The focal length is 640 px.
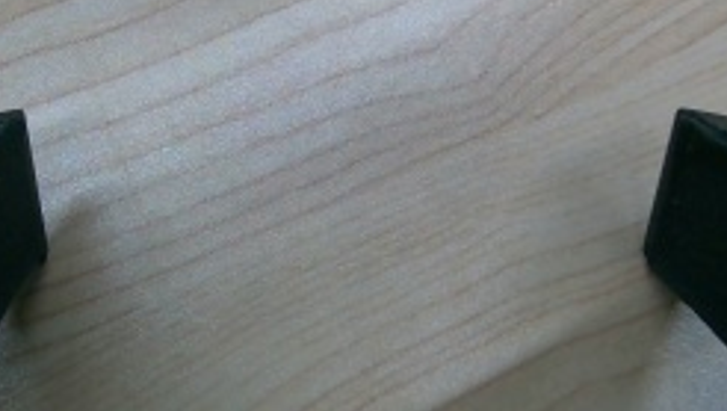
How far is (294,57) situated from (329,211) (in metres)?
0.03

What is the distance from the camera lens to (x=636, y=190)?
0.11 m

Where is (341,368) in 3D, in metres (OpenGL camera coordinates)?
(-0.003, -0.023, -0.095)

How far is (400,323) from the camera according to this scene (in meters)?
0.10

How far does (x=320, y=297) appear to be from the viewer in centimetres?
9.8

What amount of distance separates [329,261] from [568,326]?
3.7 centimetres

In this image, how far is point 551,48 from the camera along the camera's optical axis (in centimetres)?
11.5

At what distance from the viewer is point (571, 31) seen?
0.384 ft

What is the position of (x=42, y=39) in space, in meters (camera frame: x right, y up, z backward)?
(-0.057, 0.029, -0.106)

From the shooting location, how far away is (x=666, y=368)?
0.10m

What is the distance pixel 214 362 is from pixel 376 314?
25mm

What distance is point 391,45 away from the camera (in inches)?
4.43

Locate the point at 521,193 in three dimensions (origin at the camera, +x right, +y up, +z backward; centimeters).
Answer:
(2.5, 0.2, -10.6)

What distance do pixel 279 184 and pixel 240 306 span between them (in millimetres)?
20

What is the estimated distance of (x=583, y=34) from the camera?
0.12 m

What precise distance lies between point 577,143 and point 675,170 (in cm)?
2.4

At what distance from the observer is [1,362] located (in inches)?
3.54
